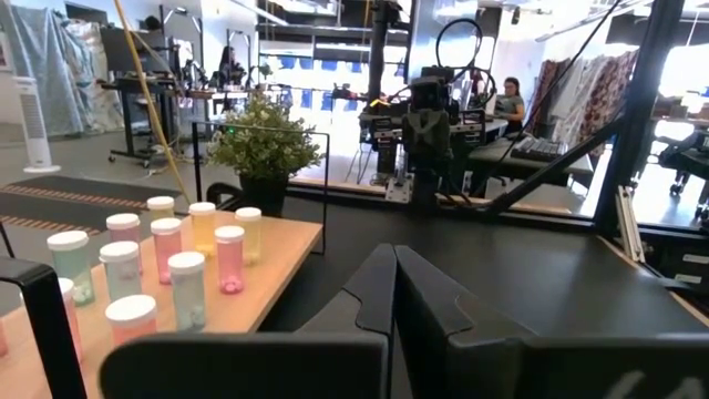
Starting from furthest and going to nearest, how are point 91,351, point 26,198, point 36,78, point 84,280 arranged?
point 36,78
point 26,198
point 84,280
point 91,351

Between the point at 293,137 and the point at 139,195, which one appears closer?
the point at 293,137

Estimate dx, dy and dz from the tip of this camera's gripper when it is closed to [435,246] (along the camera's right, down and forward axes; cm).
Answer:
(11.7, 5.2, 47.2)

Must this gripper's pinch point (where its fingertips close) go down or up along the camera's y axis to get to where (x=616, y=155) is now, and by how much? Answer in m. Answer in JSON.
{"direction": "up", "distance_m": 0.110}

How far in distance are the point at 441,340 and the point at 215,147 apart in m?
0.595

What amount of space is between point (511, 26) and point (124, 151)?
4535mm

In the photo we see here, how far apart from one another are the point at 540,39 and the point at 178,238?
14.847 ft

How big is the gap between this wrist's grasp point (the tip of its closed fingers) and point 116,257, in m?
0.281

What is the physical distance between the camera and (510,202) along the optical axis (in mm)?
752

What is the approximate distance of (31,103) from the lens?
11.135 feet

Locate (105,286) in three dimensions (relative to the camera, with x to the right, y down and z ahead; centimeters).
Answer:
(-22.9, 7.6, 32.3)

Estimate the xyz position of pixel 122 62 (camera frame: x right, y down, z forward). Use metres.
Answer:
(-2.480, -1.477, 3.744)

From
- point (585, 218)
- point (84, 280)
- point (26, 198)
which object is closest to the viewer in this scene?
point (84, 280)

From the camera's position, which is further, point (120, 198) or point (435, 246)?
point (120, 198)

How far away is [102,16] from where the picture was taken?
4.297 metres

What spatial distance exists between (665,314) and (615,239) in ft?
0.869

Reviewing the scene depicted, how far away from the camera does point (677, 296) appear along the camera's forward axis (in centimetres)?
49.0

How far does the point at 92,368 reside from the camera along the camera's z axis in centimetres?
23.3

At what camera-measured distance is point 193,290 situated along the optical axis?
0.290 m

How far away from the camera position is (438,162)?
0.743 metres

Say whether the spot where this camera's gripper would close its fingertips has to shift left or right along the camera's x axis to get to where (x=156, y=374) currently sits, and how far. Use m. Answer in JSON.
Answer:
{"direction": "left", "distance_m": 0.030}

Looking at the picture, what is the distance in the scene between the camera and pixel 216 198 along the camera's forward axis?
69.1 centimetres

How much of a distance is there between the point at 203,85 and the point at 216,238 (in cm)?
414.9

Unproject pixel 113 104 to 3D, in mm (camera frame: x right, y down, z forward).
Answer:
(-3080, -1237, 4484)

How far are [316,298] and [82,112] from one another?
5126 millimetres

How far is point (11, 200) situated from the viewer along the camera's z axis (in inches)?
101.89

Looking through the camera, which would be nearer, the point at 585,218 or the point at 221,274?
the point at 221,274
